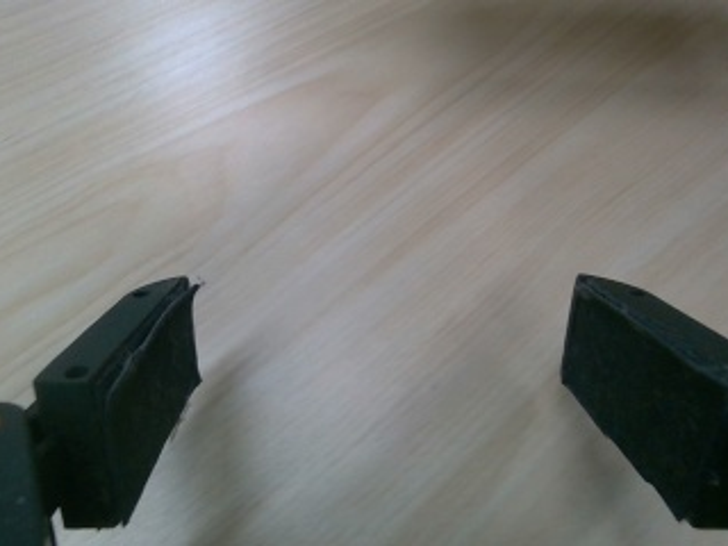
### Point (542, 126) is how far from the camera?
I'd estimate 15.9cm.

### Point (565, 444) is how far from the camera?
I'd estimate 11.0cm.

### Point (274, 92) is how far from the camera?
I'd estimate 16.2cm.

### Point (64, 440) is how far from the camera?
I'd estimate 6.0cm.

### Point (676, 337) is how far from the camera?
I'd estimate 7.3cm.

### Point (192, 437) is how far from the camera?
I'd estimate 10.6cm.

